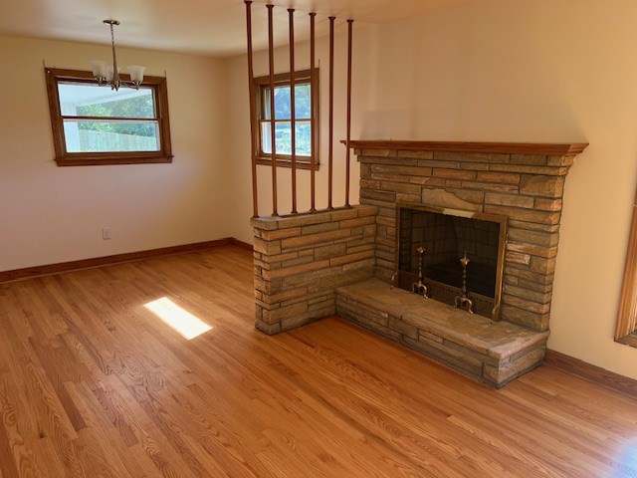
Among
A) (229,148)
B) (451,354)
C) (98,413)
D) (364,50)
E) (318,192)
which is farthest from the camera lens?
(229,148)

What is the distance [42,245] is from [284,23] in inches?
128

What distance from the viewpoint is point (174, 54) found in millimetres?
5133

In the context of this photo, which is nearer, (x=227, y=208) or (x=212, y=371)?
(x=212, y=371)

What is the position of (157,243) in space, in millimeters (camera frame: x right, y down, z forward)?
(-1881, 52, 5449)

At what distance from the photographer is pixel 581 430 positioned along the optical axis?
7.33 feet

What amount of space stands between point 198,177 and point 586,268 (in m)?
4.30

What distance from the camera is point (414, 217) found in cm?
353

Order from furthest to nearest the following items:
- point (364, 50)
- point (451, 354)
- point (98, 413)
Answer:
point (364, 50), point (451, 354), point (98, 413)

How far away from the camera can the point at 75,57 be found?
456 centimetres

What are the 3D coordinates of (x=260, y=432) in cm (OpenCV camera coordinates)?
(-28, 93, 223)

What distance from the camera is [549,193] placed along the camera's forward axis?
2631 mm

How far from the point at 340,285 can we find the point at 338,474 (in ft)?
5.89

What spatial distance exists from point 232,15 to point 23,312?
2.84 meters

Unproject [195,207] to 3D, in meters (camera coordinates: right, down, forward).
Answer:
(-1.50, -0.38, 5.68)

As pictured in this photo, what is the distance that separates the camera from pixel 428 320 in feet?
9.80

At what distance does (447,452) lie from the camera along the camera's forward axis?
209 centimetres

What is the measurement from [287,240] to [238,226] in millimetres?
2743

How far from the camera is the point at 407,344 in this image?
3088 millimetres

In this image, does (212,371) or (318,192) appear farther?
(318,192)

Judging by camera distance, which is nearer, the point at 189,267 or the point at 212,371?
the point at 212,371

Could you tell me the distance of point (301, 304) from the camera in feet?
11.2

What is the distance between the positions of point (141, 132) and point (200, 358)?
3167mm
